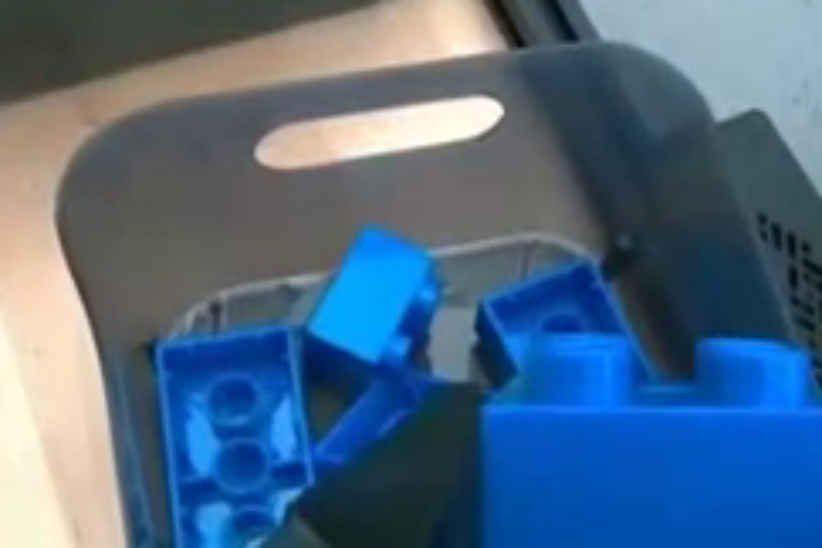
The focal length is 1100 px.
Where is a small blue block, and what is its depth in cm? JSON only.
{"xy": [373, 316], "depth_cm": 26.3}
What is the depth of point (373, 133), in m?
0.260
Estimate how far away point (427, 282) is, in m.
0.273
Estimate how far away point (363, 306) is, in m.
0.263
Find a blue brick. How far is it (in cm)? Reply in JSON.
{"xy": [563, 302], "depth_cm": 28.4}
